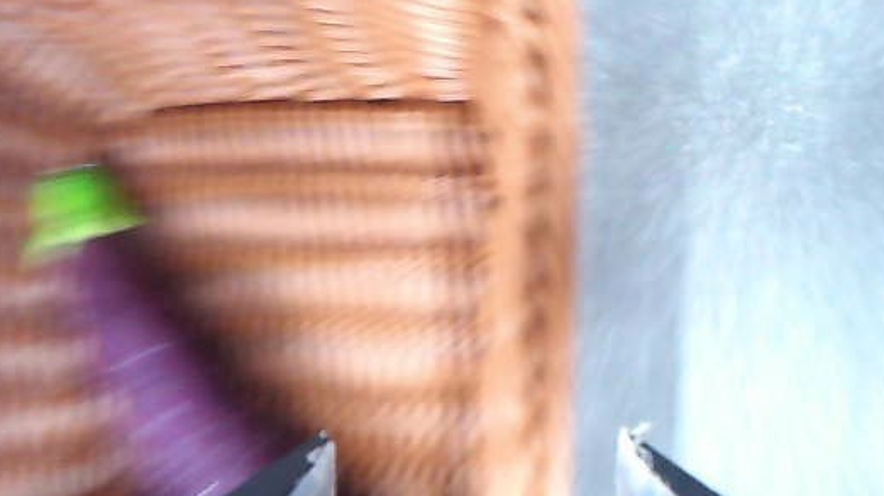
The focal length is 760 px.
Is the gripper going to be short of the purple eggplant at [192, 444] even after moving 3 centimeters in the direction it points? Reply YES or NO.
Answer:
YES
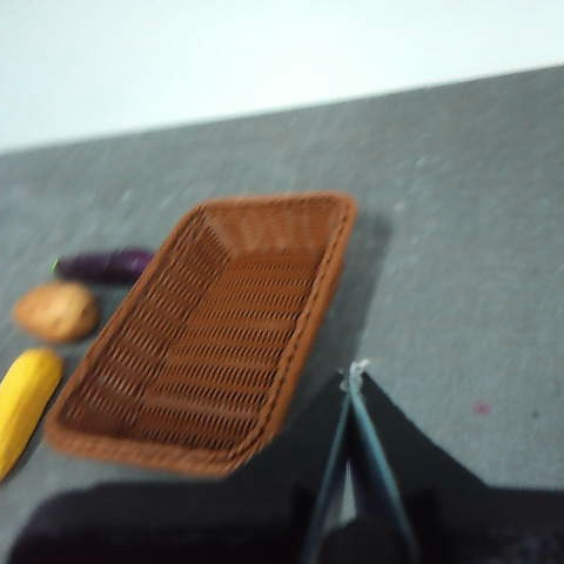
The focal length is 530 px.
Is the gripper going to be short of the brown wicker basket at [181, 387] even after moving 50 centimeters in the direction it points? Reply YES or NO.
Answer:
NO
